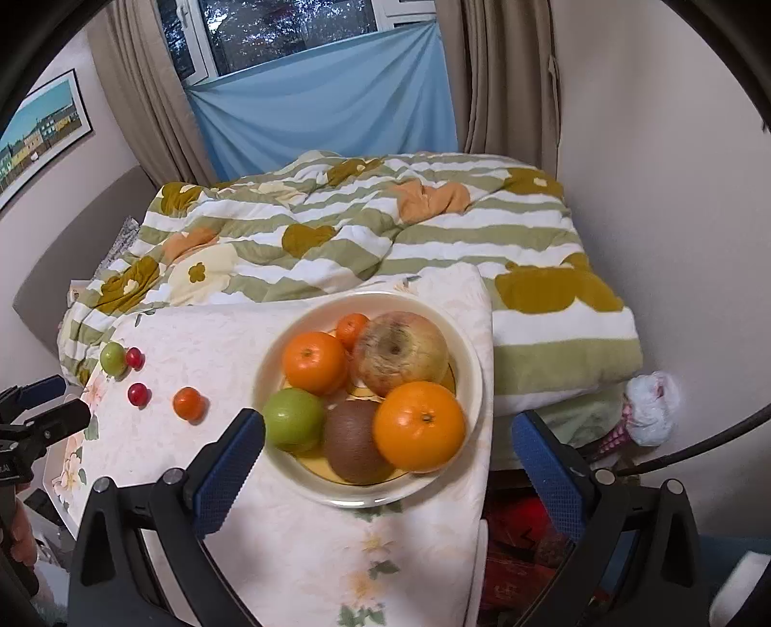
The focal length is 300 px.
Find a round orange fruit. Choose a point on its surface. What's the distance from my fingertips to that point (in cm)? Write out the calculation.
Where the fingertips would meet: pixel (388, 411), depth: about 12.9 cm
Round orange fruit: pixel (418, 427), depth: about 16.1 cm
Forward = object depth - fingertip depth = 16.1 - 12.9 = 3.2 cm
Right of the fingertips: about 1.7 cm
Down from the fingertips: about 1.9 cm
Distance = sqrt(forward^2 + right^2 + down^2) = sqrt(3.2^2 + 1.7^2 + 1.9^2) = 4.1 cm
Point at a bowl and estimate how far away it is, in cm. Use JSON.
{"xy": [373, 303], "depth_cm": 29.2}
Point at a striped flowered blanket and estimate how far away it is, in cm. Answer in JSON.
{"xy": [327, 223], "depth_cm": 81.5}
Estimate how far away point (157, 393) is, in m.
0.30
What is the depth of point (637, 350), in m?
0.33
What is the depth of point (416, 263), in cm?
64.7
